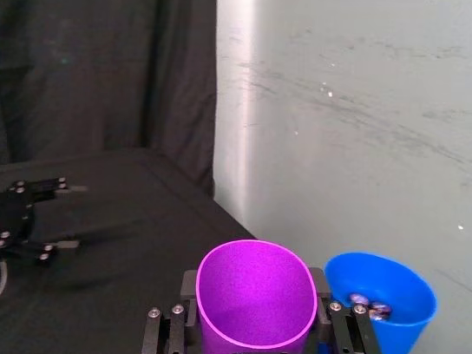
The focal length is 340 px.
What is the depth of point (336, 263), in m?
0.225
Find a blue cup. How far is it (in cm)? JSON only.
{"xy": [374, 276], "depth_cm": 23.1}
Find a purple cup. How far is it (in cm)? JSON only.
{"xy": [257, 301], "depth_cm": 17.3}
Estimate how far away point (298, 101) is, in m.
0.807
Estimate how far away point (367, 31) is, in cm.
61.7
